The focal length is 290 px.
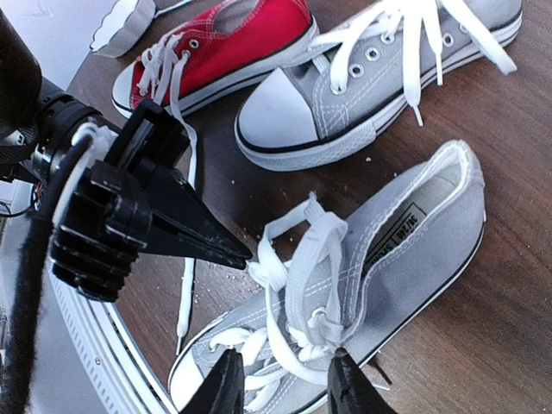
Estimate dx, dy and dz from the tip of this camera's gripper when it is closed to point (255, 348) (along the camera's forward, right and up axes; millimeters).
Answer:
(47, -14, -19)

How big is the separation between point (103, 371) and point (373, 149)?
0.380 meters

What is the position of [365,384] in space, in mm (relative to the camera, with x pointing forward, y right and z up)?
(66, 23, -48)

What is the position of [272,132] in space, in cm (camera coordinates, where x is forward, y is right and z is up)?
(18.1, -0.5, 4.6)

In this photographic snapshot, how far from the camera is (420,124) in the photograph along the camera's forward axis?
17.7cm

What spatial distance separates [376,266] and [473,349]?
0.094 meters

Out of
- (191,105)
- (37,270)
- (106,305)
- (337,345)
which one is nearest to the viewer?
(37,270)

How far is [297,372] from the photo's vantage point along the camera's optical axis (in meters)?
0.126

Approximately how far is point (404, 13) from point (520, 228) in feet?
0.480

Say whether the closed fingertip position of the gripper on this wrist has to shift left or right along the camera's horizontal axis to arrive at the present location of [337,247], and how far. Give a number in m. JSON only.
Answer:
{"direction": "right", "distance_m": 0.022}

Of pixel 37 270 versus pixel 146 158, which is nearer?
pixel 37 270

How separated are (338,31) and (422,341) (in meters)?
0.197

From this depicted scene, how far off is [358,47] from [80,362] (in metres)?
0.474

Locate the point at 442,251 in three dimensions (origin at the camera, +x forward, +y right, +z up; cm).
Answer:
(12.7, 7.9, -2.3)

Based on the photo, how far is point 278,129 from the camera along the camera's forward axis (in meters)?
0.179

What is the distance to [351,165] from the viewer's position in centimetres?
19.7

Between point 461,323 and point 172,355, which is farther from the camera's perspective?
point 172,355

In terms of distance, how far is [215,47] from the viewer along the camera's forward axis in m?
0.232

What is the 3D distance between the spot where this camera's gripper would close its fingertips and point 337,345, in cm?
3.3

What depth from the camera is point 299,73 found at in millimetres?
181

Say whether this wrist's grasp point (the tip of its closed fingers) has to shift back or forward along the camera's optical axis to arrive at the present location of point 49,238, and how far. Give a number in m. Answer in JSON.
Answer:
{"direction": "back", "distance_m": 0.038}

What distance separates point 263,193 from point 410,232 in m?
0.121

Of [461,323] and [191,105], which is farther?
[191,105]

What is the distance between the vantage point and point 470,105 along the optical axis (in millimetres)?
165

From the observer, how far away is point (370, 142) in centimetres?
18.7

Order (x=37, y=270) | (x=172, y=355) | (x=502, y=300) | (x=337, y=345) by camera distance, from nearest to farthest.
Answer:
(x=37, y=270)
(x=337, y=345)
(x=502, y=300)
(x=172, y=355)

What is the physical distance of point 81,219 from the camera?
0.065m
